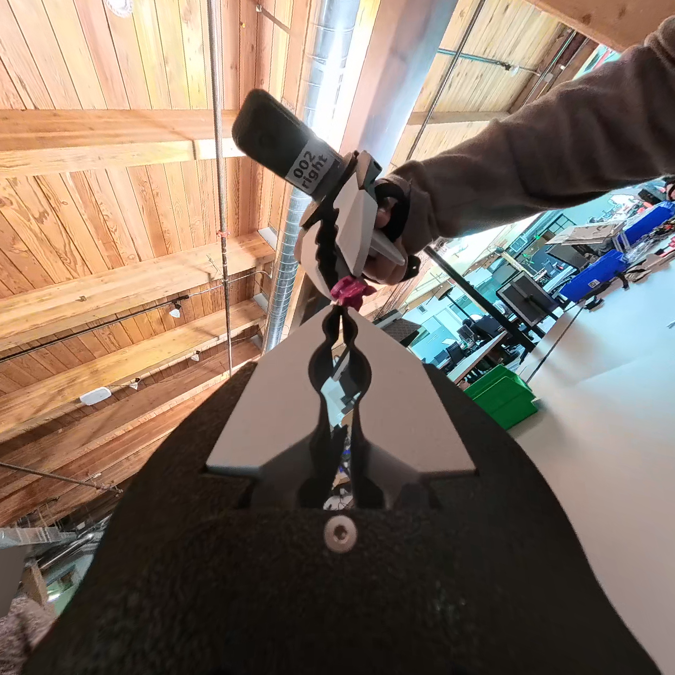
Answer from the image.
Question: the spot at [383, 584] further than 0.02 m from cam
Return a boolean.
Answer: True

Question: the spot at [181, 98] further than 4.1 m from cam
Return a boolean.
Answer: False

Question: the spot at [90, 242] further than 4.9 m from cam
Return a boolean.
Answer: False

Question: the spot at [9, 650] further than 0.2 m from cam
Return a boolean.
Answer: True

Question: the spot at [516, 129] further than 0.1 m from cam
Return a boolean.
Answer: True

Question: the spot at [268, 2] further than 1 m from cam
Return a boolean.
Answer: True

